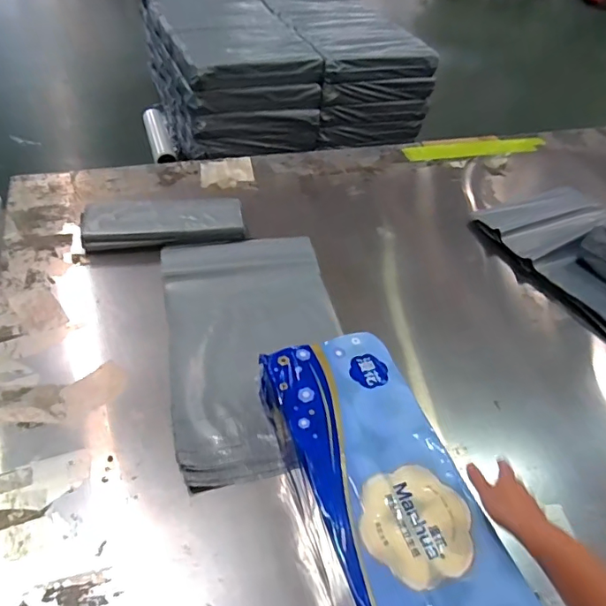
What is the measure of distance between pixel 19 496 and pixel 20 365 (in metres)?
0.25

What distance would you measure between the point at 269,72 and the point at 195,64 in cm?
33.2

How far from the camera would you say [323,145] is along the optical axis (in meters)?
2.66

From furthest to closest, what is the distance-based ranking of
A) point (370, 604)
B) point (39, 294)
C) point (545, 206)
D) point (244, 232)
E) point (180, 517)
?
point (545, 206) → point (244, 232) → point (39, 294) → point (180, 517) → point (370, 604)

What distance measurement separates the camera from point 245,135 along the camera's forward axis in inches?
96.31

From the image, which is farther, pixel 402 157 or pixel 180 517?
pixel 402 157

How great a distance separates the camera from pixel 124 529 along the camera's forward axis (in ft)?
2.35

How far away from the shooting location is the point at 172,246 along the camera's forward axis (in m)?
1.12

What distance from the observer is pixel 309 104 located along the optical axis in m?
2.48

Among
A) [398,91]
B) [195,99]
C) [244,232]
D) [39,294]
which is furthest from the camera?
[398,91]

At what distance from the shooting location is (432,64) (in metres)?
2.48

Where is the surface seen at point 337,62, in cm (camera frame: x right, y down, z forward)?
(16.1, -114.1, 237.8)

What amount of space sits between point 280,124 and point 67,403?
1.96 m

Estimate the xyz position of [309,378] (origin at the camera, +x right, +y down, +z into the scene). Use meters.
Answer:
(0.010, 0.118, 0.786)

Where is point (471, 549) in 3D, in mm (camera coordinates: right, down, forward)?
(211, 310, 629)

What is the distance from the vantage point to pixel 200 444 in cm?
79.8

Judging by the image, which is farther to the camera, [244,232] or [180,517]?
[244,232]

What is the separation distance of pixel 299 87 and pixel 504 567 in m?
2.24

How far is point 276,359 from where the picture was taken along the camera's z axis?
0.81 metres

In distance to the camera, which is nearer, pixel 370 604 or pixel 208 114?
pixel 370 604

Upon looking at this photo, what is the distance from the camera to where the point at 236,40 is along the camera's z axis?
2.35 metres

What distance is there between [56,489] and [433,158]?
1.34m

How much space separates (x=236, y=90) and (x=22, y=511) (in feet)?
6.66
